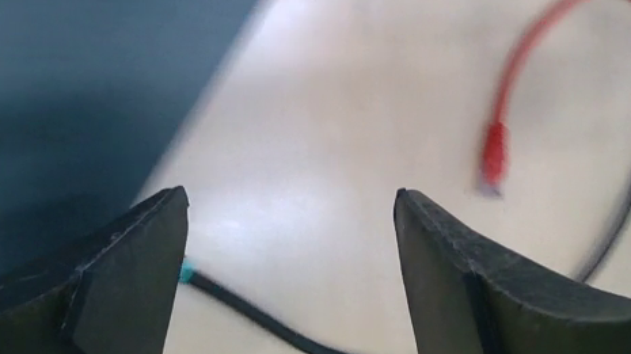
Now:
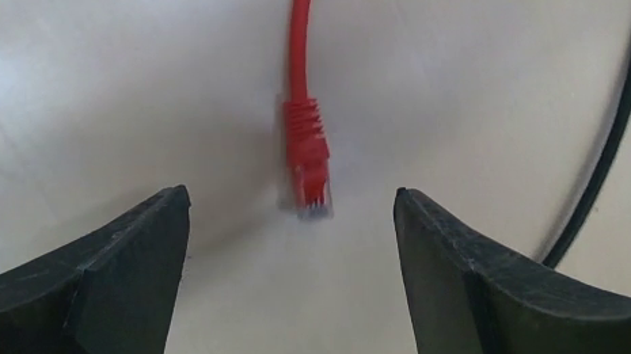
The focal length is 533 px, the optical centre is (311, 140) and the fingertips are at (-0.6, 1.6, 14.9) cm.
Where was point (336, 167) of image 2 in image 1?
[510, 172]
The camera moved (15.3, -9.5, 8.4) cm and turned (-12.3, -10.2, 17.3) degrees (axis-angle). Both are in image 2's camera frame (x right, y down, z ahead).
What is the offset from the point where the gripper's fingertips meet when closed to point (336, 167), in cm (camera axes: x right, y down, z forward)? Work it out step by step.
Match in image 1: (510, 172)
Lens distortion: small
Corrected for the turn = (510, 172) rotated by (12.3, 10.2, -17.3) degrees = (615, -28)
Disparity in x = 615 - 336 = 279 px
Pixels from centre = 615 - 311 = 304 px
Depth = (focal length × move right - pixels from centre × move ahead) / disparity = (533 × 15.3 - 304 × 8.4) / 279 = (8154.9 - 2553.6) / 279 = 5601.3 / 279 = 20.1 cm
Right of the camera = (x - centre x) × depth / focal length = (336 - 311) × 20.1 / 533 = 0.9 cm
Down from the camera = (y - centre y) × depth / focal length = (167 - 140) × 20.1 / 533 = 1.0 cm
Offset = (right, down, depth) - fingertips = (0.9, 1.0, 20.1) - (-0.6, 1.6, 14.9) = (1.5, -0.6, 5.2) cm
If I closed now, would that point be between the fingertips? no
